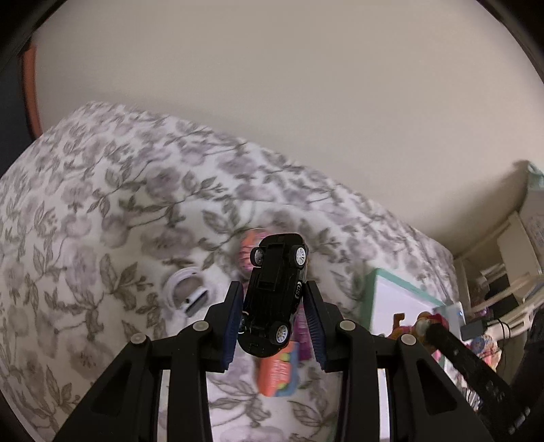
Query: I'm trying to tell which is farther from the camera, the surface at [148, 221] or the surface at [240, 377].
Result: The surface at [148, 221].
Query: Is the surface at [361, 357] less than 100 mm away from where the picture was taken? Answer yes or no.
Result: Yes.
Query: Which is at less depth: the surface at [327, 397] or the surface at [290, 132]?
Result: The surface at [327, 397].
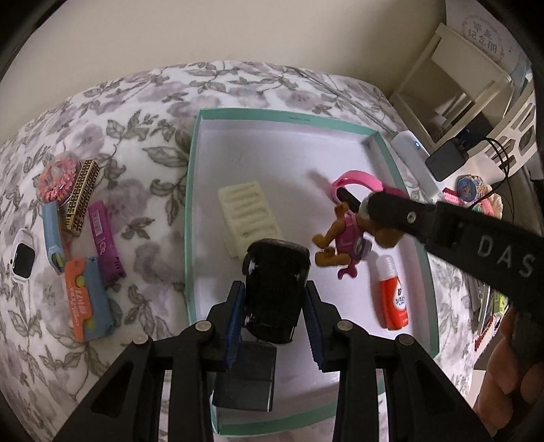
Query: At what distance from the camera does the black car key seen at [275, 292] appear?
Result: Approximately 109 mm.
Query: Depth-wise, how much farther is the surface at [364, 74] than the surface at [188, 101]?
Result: Approximately 132 mm.
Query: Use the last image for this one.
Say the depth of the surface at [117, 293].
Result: Approximately 139 mm.
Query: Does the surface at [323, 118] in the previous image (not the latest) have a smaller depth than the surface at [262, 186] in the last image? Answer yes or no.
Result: No.
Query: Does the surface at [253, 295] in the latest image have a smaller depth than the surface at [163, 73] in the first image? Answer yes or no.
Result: Yes.
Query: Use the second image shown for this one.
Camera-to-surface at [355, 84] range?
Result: Approximately 341 mm.
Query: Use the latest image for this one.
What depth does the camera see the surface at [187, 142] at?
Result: Approximately 202 mm.
